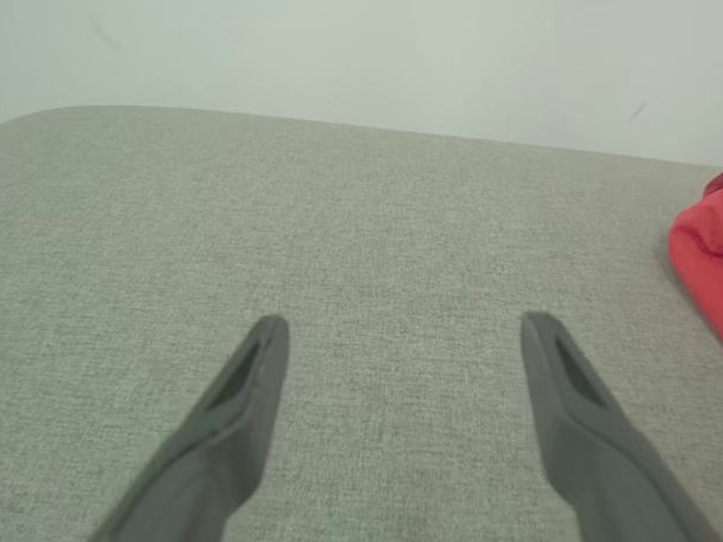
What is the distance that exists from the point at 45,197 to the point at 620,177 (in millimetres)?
375

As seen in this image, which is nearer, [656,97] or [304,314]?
[304,314]

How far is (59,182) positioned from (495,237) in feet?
0.858

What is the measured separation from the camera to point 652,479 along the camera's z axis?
67 mm

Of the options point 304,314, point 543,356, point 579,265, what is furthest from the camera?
point 579,265

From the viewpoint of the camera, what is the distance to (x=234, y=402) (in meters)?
0.087

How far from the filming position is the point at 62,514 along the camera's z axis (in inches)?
7.04

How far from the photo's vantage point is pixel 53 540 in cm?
17.3

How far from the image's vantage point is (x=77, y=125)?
44.9cm

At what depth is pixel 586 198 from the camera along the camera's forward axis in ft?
1.190

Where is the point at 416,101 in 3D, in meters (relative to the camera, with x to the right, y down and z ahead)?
(0.061, -0.185, 0.635)

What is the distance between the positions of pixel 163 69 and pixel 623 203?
19.86 inches

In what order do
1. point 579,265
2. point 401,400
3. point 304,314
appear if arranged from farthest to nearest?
point 579,265 > point 304,314 > point 401,400

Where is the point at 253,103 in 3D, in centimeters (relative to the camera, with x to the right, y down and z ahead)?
(-11.8, -18.4, 65.1)

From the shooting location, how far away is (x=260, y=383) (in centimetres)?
9.1

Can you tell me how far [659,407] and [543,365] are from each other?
157 mm

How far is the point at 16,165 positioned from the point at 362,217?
0.233 meters

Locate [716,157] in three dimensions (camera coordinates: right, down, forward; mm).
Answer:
(408, -132, 635)

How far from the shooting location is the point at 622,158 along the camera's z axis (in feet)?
1.470

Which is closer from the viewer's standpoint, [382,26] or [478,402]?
[478,402]

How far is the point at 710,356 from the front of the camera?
24.1 centimetres

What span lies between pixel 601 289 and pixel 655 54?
439mm

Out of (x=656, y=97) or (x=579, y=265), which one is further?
(x=656, y=97)
